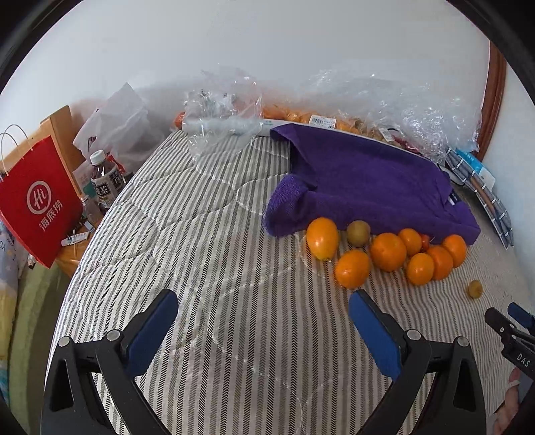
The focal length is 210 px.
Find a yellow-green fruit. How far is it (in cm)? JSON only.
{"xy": [357, 230], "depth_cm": 19.2}
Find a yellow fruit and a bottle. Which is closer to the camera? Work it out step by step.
Yellow fruit: pixel (322, 231), depth ≈ 18.1 cm
Bottle: pixel (106, 178), depth ≈ 28.3 cm
Depths: 18.1 < 28.3
Answer: yellow fruit
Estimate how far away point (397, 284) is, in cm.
17.3
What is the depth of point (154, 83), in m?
0.388
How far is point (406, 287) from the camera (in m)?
0.171
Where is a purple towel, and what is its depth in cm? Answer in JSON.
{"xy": [342, 177], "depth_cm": 27.8}
